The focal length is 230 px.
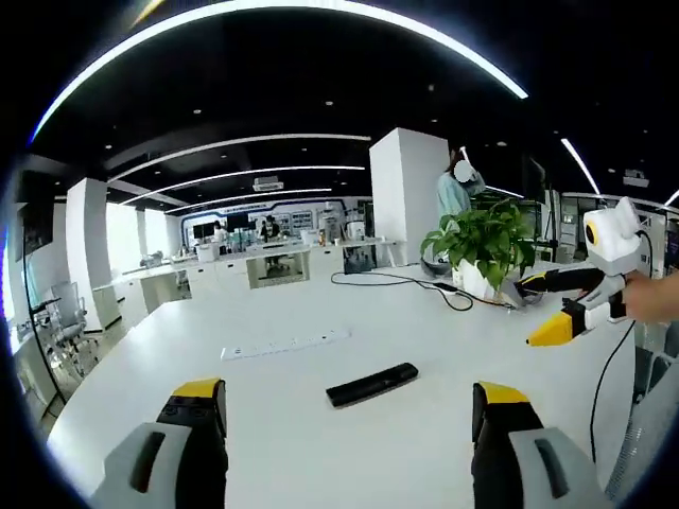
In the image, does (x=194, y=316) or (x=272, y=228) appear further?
(x=272, y=228)

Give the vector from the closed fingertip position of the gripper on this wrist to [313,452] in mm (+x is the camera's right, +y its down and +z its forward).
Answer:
(-43, 167, 76)

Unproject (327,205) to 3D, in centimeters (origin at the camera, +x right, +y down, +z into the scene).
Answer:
(-55.1, -149.3, 493.8)

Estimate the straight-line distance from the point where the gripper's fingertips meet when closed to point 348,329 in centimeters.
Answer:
42.0

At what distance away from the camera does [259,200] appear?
186.69 inches

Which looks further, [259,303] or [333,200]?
[333,200]

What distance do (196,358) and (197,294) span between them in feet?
7.358

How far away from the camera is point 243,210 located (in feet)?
15.358

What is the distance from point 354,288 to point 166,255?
5.048 metres

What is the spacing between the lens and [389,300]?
711 mm

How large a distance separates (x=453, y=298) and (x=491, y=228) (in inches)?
10.11

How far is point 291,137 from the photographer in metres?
2.970

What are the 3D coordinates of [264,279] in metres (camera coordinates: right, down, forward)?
(-1.520, 0.153, 3.719)

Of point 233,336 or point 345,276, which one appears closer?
point 233,336

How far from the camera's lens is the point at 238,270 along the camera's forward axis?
227.2cm

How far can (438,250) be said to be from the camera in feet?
2.059

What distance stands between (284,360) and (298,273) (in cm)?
351.5

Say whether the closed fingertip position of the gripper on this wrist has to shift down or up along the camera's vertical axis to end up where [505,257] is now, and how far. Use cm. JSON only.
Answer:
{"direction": "up", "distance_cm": 8.8}

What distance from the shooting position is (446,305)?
621mm

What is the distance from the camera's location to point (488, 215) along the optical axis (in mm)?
586

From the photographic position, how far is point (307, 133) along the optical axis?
2.943 metres

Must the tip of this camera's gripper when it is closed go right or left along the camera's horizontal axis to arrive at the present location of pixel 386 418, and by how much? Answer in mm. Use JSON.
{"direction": "right", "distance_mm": 50}

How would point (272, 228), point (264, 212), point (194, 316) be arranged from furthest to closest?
point (264, 212) → point (272, 228) → point (194, 316)

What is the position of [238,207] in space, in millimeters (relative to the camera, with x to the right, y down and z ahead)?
(-2681, -1501, 4666)

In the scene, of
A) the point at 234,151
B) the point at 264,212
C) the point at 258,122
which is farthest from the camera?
the point at 264,212

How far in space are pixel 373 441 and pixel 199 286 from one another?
8.508 ft

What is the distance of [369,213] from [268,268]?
2.335 m
